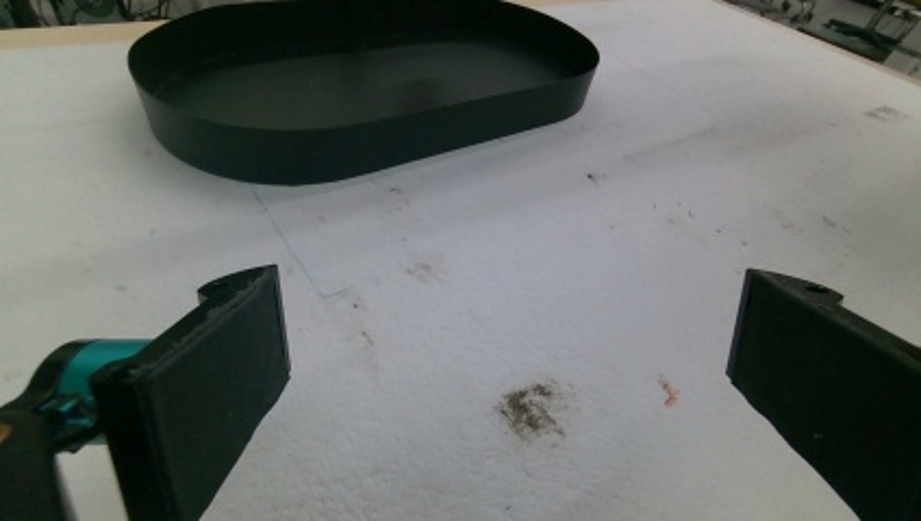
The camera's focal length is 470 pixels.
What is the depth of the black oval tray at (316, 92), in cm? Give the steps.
True size: about 26.0 cm
Edge pixels: (142, 101), (591, 76)
Size in the image = sqrt((591 - 142)^2 + (101 - 76)^2) = 450 px
Distance = focal length * true size / size in the image = 470 * 26.0 / 450 = 27.2 cm
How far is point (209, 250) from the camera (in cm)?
19.6
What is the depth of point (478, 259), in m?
0.218
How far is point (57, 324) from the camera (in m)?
0.161
